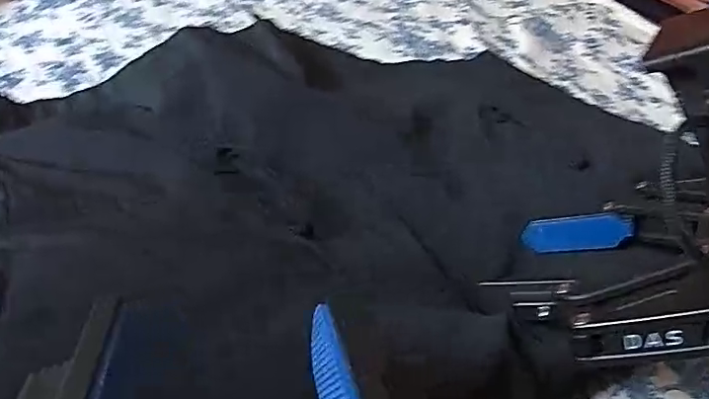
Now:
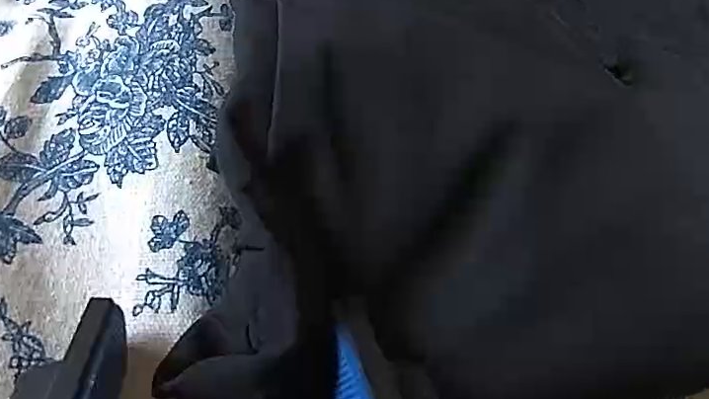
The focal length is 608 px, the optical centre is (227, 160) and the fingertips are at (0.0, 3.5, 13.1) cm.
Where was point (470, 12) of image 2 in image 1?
[170, 226]
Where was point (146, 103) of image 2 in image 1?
out of view
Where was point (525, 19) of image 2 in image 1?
[220, 217]
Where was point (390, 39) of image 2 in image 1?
[99, 271]
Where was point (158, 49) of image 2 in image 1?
out of view
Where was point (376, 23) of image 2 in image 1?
[88, 258]
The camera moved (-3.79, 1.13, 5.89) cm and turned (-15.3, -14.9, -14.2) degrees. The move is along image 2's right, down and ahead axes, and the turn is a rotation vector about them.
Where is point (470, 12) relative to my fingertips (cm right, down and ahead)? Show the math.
Same point in image 1: (170, 226)
Lens distortion: too large to triangulate
Depth ≈ 16.5 cm
Right of the camera ≈ 7.2 cm
Down from the camera ≈ -4.4 cm
From the fingertips = (right, down, depth) − fingertips = (7.2, -4.4, 16.5) − (0.0, 3.5, 13.1) = (7.2, -7.9, 3.4) cm
If I closed now, would that point be between the fingertips? no
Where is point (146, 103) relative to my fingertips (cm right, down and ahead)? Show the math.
Same point in image 1: out of view, so can't triangulate
Depth ≈ 17.5 cm
Right of the camera = (x − centre x) × depth ÷ focal length = (146 − 227) × 17.5 ÷ 608 = -2.3 cm
Down from the camera = (y − centre y) × depth ÷ focal length = (103 − 160) × 17.5 ÷ 608 = -1.6 cm
From the fingertips = (right, down, depth) − fingertips = (-2.3, -1.6, 17.5) − (0.0, 3.5, 13.1) = (-2.3, -5.1, 4.4) cm
If I closed now, would that point be between the fingertips? no
